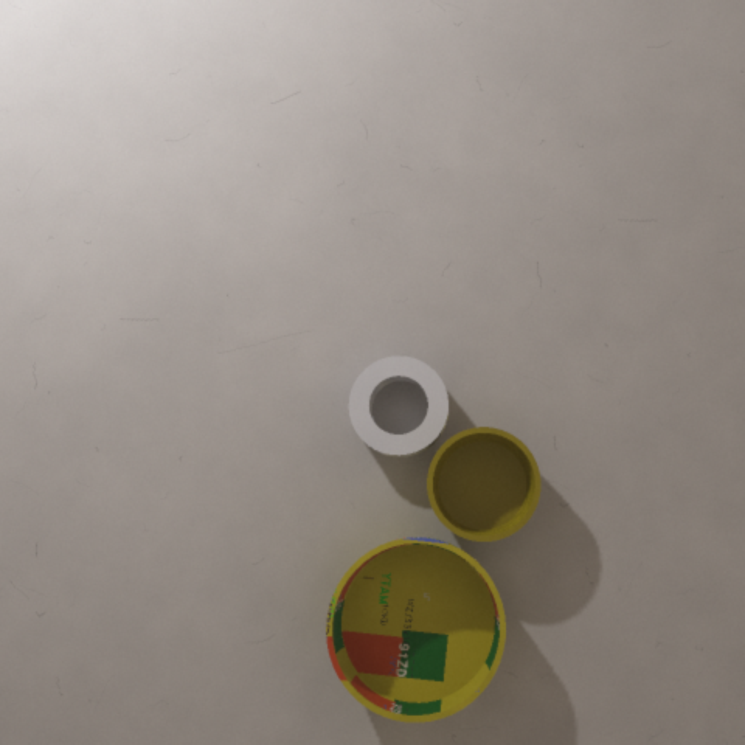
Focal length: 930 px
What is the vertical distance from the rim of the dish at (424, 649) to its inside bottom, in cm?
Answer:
2.7
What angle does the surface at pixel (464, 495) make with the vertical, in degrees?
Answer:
90
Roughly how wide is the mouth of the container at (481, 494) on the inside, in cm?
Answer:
5.4
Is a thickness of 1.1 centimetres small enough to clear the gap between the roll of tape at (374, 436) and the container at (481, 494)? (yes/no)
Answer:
No
